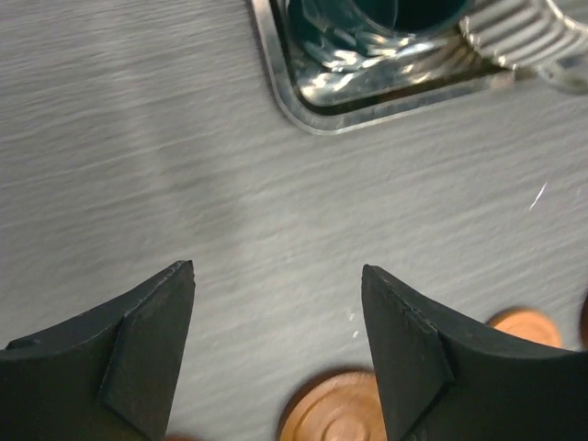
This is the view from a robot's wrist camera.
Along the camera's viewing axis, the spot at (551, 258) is 34 cm out.
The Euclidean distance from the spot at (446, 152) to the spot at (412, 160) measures 3 cm.
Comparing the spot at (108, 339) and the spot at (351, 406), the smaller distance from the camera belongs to the spot at (108, 339).
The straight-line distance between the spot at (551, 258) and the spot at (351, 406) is 21 cm.
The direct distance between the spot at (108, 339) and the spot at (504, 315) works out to 34 cm.
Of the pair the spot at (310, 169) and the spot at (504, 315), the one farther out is the spot at (504, 315).
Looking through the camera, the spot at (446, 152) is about 30 cm away.
